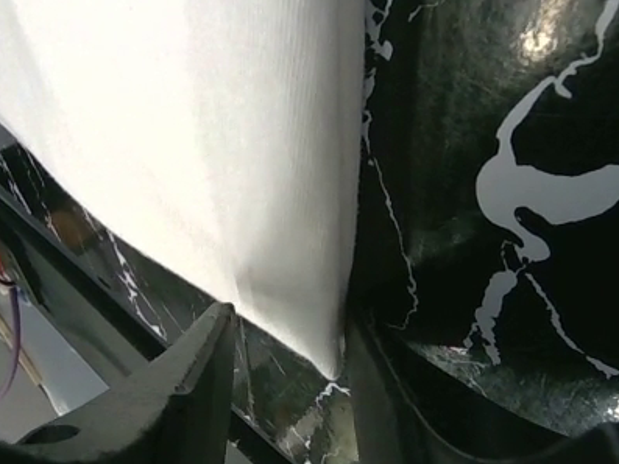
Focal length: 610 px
Please tell me the depth of the white t-shirt near (x=137, y=59) as seen from the camera. In cm, please. Leave out the unit. 12.9
What's the distance to the spot at (x=128, y=385) from the camera position, in cm? Leave out the unit. 9.4
So how far away from us is the spot at (x=552, y=404) in this picture, in cm? Leave out the unit. 11.7
I'm trying to figure out if the spot at (x=456, y=109) or the spot at (x=521, y=383) is closer to the camera. Which? spot at (x=456, y=109)
camera to the spot at (x=574, y=111) distance pls
In cm, please. Leave out the unit. 8.2
